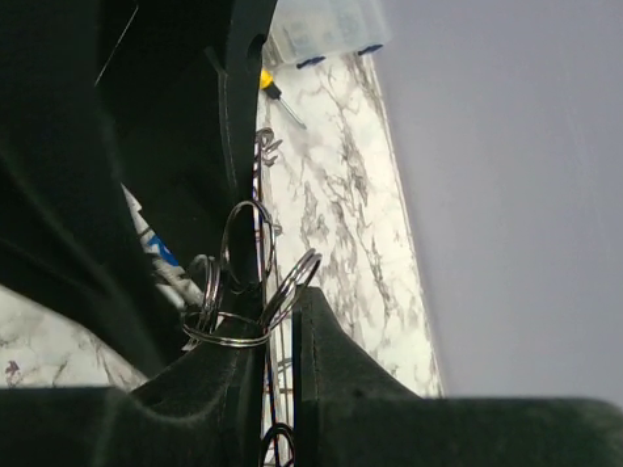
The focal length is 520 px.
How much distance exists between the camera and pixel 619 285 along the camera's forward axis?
53.8cm

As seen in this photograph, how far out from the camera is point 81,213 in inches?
3.69

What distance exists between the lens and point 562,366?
59.6cm

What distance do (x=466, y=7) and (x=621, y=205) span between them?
29.3 centimetres

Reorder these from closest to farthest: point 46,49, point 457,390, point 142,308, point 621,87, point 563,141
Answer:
point 46,49
point 142,308
point 621,87
point 563,141
point 457,390

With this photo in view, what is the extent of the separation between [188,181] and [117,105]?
28 mm

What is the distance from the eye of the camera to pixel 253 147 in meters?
0.135

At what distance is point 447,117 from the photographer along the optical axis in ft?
2.162

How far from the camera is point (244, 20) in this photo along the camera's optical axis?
0.109m

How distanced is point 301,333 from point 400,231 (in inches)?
24.07

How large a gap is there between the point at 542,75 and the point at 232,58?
547 millimetres

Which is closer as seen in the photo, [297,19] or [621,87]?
[621,87]

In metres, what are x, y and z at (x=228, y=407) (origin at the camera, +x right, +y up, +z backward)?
(-0.011, -0.024, -0.070)

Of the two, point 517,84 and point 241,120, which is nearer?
point 241,120

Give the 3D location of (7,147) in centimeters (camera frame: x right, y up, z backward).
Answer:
(-4.5, 1.3, -7.5)

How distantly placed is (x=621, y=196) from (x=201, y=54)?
53.7 cm

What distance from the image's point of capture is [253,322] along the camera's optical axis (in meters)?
0.111

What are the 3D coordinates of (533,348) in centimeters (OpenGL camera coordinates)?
(26.7, -13.8, -61.8)

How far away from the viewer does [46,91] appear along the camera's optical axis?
7.5cm

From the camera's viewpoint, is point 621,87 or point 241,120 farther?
point 621,87

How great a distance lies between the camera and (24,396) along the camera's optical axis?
33 mm

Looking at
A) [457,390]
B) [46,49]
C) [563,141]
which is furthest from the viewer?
[457,390]

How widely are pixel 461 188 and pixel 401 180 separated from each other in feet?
0.297
